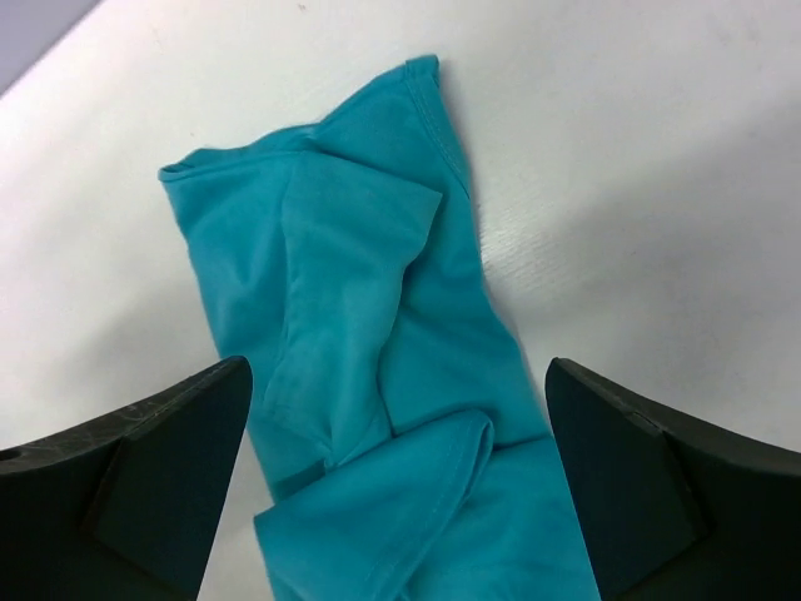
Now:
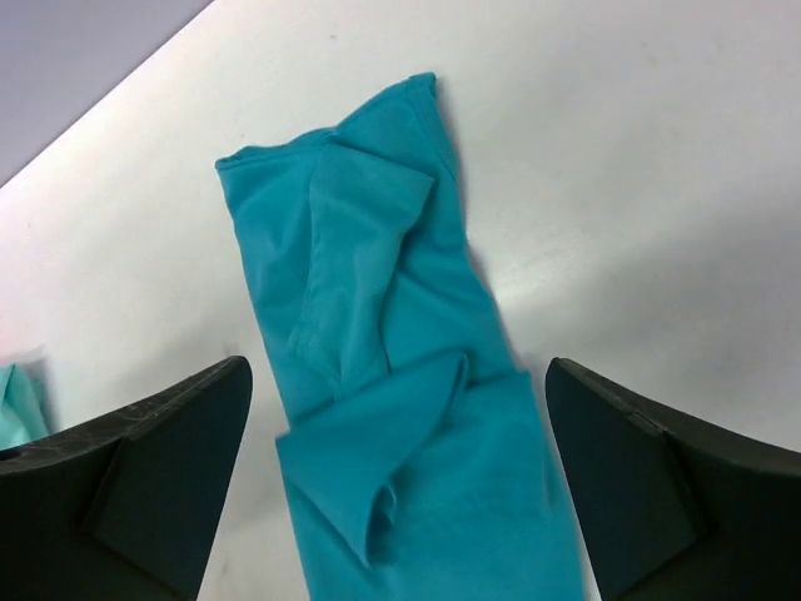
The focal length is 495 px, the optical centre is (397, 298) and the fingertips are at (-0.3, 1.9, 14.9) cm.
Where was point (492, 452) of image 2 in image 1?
[524, 536]
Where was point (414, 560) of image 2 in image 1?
out of view
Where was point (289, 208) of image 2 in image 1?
[257, 232]
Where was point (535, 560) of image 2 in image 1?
out of view
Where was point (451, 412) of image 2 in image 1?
[473, 489]
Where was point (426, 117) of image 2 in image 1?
[430, 114]
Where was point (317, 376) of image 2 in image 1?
[302, 440]
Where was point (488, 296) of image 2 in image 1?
[514, 341]
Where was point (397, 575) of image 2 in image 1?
out of view
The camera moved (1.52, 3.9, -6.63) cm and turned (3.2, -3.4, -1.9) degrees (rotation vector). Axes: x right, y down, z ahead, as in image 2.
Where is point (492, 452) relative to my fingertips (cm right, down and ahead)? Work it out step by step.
Same point in image 1: (524, 536)
Lens distortion: small
Without the rotation = (524, 536) rotated by (-3.2, 3.4, 1.9) degrees = (551, 580)
Parallax in y = 580 - 452 = 128 px
Pixels from centre = 580 - 298 = 282 px
Depth = (focal length * move down - pixels from centre * move ahead) / parallax = (495 * 3.9 - 282 * (-6.63)) / 128 = (1930.5 - (-1869.66)) / 128 = 3800.16 / 128 = 29.7 cm
Right of the camera = (x - centre x) * depth / focal length = (492 - 397) * 29.7 / 495 = 5.7 cm
Down from the camera = (y - centre y) * depth / focal length = (452 - 298) * 29.7 / 495 = 9.2 cm
From the fingertips = (right, down, depth) - fingertips = (5.7, 9.2, 29.7) - (-0.3, 1.9, 14.9) = (6.0, 7.3, 14.8) cm
Between the fingers? no
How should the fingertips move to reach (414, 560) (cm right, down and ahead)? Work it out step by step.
Same point in image 1: out of view, so can't triangulate
Estimated depth ~ 30.4 cm
Right of the camera = (x - centre x) * depth / focal length = (414 - 397) * 30.4 / 495 = 1.0 cm
Down from the camera = (y - centre y) * depth / focal length = (560 - 298) * 30.4 / 495 = 16.1 cm
From the fingertips = (right, down, depth) - fingertips = (1.0, 16.1, 30.4) - (-0.3, 1.9, 14.9) = (1.3, 14.2, 15.5) cm
Between the fingers? no
